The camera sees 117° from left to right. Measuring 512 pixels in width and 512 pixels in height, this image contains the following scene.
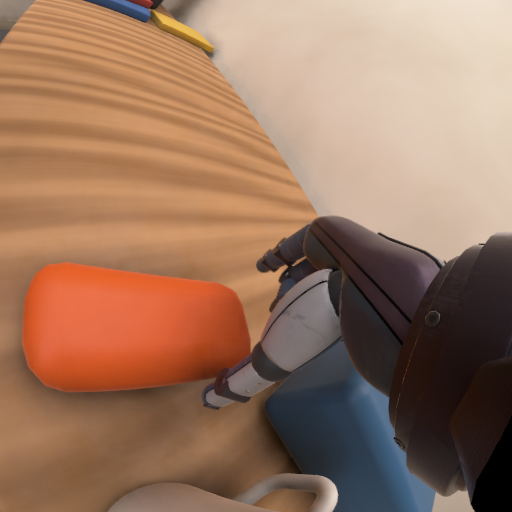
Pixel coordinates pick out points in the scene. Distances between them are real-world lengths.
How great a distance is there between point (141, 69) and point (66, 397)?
0.433 metres

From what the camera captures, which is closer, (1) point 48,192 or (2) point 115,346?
(2) point 115,346

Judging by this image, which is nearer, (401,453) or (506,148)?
(401,453)

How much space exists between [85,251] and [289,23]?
76.5 cm

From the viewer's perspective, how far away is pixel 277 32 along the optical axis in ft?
1.683

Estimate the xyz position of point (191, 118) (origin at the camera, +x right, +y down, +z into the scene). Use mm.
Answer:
(-94, -201, 321)

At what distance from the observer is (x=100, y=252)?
0.146 meters

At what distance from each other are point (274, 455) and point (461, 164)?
1.764 feet

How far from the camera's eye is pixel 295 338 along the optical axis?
3.05 inches

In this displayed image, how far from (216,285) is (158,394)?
7.8 cm

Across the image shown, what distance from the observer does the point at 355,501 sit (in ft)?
0.406

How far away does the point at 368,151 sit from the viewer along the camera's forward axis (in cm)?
45.3

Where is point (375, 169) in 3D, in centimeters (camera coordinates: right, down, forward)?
(24.4, -17.6, 45.2)

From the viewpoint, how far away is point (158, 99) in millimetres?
285

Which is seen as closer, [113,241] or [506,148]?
[113,241]

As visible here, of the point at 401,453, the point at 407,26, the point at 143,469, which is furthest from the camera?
the point at 407,26

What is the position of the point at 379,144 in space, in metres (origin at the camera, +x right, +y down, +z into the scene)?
(0.253, -0.228, 0.437)

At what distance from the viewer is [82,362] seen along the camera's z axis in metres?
0.074

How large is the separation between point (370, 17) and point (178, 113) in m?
0.543

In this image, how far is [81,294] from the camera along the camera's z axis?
0.276 feet

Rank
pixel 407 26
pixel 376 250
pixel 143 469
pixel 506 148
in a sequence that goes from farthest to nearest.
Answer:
pixel 407 26
pixel 506 148
pixel 143 469
pixel 376 250

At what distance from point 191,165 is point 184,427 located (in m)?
0.253

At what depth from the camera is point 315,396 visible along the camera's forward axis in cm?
14.3
